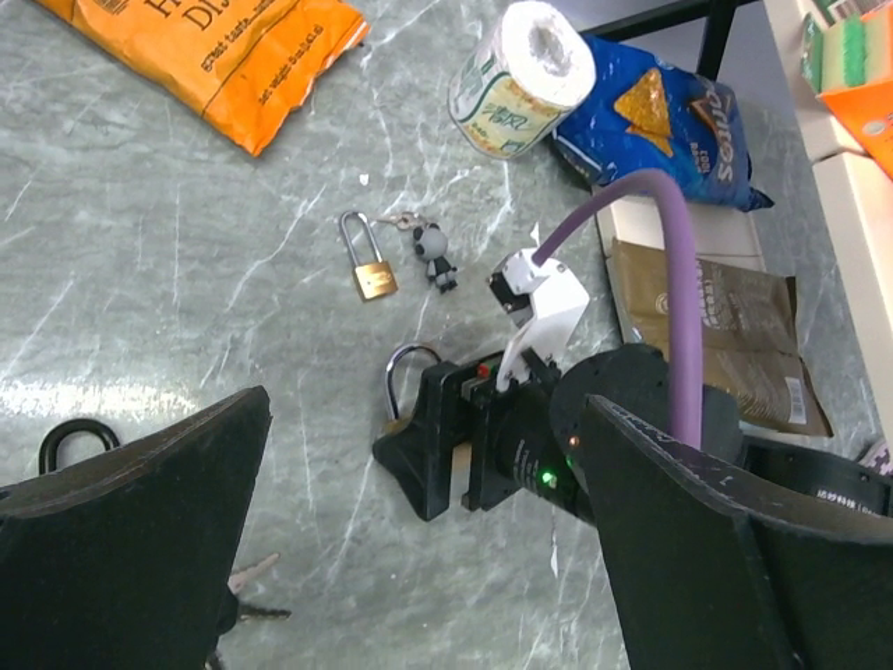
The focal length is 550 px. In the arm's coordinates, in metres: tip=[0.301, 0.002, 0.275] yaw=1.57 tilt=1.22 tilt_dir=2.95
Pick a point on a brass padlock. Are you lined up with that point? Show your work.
Brass padlock: pixel (377, 282)
Spot straight below the gripper: (261, 461)
Error right in the image ≈ 0.072 m
Error up in the image ≈ 0.140 m
Image right, in the arm's axes = (cos(yaw), sin(yaw)) = (cos(1.57), sin(1.57)) = (0.001, 1.000)
Image up, in the arm's axes = (-sin(yaw), cos(yaw)) = (-1.000, 0.001)
Move = error right · image right + error up · image up = 0.072 · (0.001, 1.000) + 0.140 · (-1.000, 0.001) = (-0.140, 0.072) m
Goal = tip + move = (0.301, 0.002) + (-0.140, 0.072) = (0.161, 0.074) m
Distance to move = √((-0.140)² + 0.072²) = 0.157 m
Lined up (within 0.02 m)? 0.157 ≥ 0.02, so no
